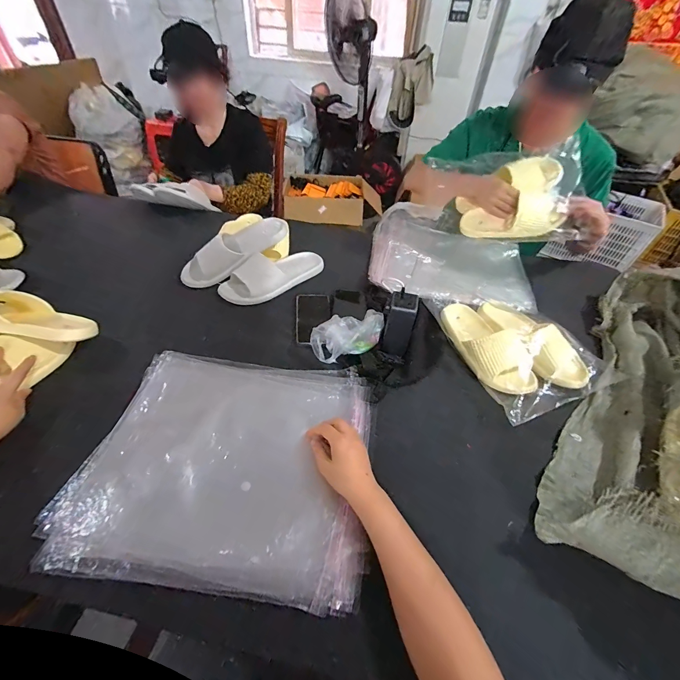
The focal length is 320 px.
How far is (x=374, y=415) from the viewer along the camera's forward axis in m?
0.562

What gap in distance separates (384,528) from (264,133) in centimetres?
148.4

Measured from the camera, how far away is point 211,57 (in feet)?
3.707

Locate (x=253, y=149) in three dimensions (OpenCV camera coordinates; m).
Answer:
(-0.361, -0.798, 1.354)

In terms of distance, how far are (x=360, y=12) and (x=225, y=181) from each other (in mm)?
1708

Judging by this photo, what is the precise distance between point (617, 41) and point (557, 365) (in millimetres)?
698

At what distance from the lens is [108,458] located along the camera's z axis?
47.4cm

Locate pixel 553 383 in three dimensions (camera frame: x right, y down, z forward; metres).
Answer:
(0.381, 0.078, 0.577)

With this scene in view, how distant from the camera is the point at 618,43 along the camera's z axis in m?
0.679

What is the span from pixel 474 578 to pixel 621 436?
1.133 ft

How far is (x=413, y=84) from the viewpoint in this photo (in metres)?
2.243

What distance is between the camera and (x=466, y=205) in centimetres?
90.6

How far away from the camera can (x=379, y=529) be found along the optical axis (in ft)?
1.334

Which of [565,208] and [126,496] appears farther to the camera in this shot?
[565,208]

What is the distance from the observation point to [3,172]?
3.331 feet

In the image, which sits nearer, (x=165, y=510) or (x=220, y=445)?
(x=165, y=510)

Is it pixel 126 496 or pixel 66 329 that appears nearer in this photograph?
pixel 126 496

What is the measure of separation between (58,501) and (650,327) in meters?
1.111

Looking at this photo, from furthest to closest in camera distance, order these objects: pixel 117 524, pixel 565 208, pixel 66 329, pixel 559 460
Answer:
1. pixel 565 208
2. pixel 66 329
3. pixel 559 460
4. pixel 117 524

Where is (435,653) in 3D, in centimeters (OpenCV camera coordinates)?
(9.5, 31.3, 32.3)

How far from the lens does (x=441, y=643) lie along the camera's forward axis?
0.324m

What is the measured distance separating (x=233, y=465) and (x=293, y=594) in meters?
0.184

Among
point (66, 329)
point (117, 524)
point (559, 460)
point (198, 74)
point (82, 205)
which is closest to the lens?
point (117, 524)
